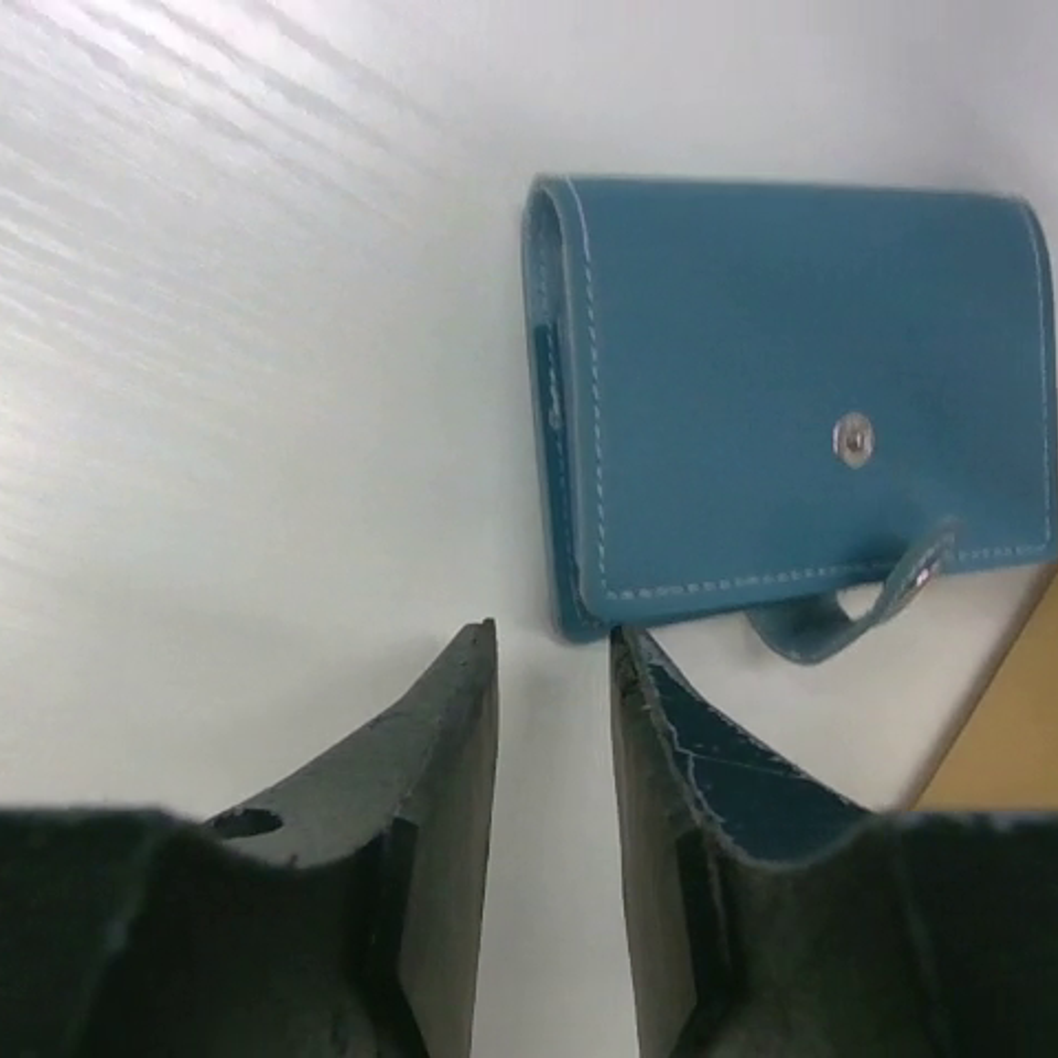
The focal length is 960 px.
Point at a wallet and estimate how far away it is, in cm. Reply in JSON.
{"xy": [796, 435], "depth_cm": 16.0}
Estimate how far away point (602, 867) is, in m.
0.189
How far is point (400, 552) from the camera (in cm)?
16.2
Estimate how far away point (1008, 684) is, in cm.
21.4
